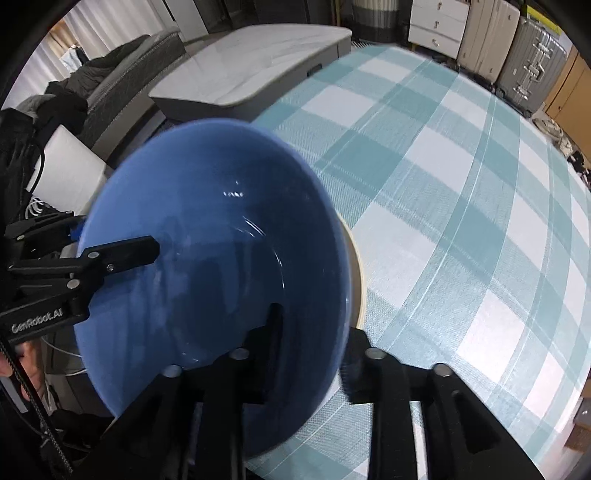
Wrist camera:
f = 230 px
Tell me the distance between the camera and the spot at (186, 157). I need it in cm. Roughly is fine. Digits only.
11
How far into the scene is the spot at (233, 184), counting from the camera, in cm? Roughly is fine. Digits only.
13
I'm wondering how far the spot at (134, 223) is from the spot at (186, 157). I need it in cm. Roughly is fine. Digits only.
5
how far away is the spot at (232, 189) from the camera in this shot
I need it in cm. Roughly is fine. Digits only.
13
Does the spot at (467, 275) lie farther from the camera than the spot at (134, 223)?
Yes.
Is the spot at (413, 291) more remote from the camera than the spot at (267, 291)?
Yes.
